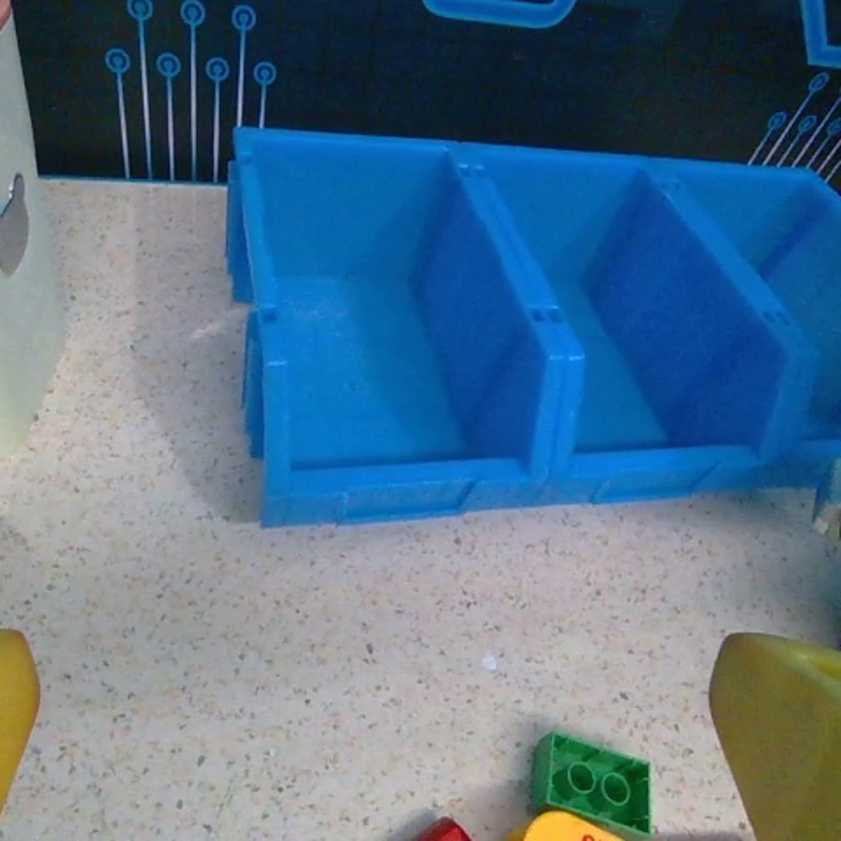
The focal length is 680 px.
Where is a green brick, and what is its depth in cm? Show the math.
Position in the image: (584, 780)
Edge pixels: (532, 770), (648, 798)
Size in the image = √((648 - 532)² + (798 - 770)²) = 119 px
Actual size ≈ 5.2 cm
Depth = focal length · actual size / size in the image = 680 · 5.2 / 119 = 29.7 cm
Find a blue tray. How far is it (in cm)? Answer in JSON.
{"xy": [491, 325], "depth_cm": 40.0}
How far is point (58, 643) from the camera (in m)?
0.321
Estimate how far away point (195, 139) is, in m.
0.570
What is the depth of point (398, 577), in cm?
37.5
